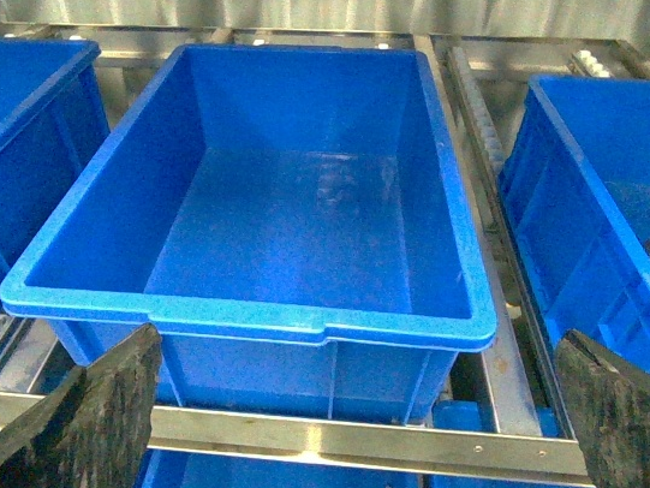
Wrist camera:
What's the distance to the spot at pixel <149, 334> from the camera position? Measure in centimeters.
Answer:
Somewhere near 10.0 centimeters.
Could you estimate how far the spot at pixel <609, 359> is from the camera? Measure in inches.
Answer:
I'd estimate 3.6 inches.
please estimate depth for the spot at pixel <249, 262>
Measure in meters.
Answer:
Looks like 0.586 meters.
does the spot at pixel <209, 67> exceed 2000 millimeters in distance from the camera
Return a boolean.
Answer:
false
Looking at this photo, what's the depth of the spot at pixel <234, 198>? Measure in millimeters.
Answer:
684 millimeters or so.
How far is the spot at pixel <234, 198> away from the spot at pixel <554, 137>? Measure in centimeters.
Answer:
It's about 41.7 centimeters.
